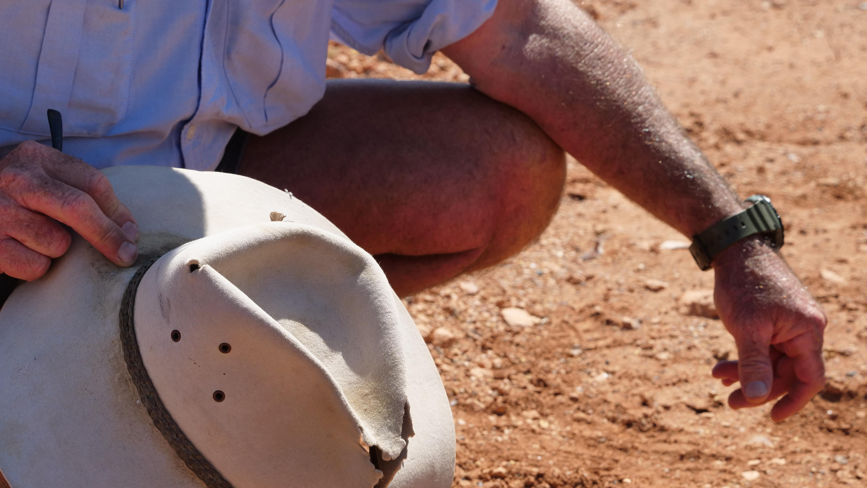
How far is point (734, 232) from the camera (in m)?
1.551
